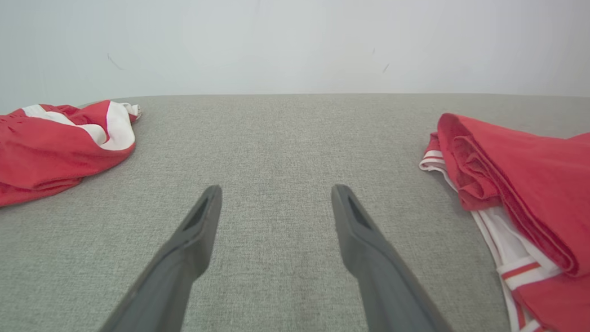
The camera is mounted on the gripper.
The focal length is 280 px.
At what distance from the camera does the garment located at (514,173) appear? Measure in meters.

0.202 m.

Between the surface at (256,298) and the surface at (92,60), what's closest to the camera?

The surface at (256,298).

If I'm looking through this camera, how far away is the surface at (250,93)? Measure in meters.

0.622 m.

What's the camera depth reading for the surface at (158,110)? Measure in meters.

0.383 m.

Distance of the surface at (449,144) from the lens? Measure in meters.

0.252 m.

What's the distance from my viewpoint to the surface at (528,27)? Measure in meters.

0.594 m.

